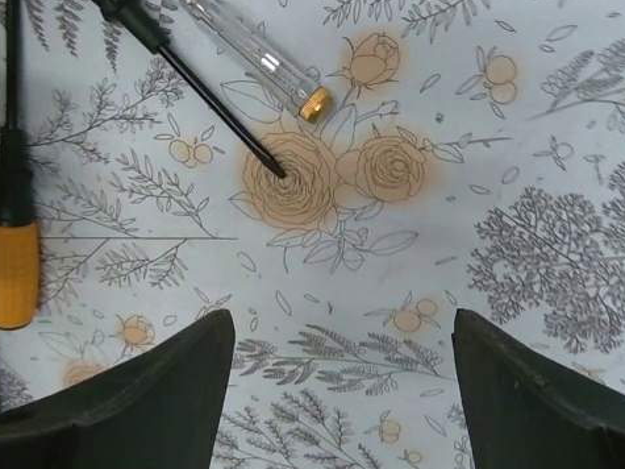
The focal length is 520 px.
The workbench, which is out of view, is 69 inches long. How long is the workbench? 69 inches
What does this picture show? Screwdriver-like tools lie on a white surface printed with flowers and leaves, with two dark gripper fingers at the bottom edge.
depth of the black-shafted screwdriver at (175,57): 201 millimetres.
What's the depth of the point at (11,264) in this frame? 242 millimetres.
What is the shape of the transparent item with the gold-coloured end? A long, thin cylinder
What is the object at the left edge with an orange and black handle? It is a screwdriver.
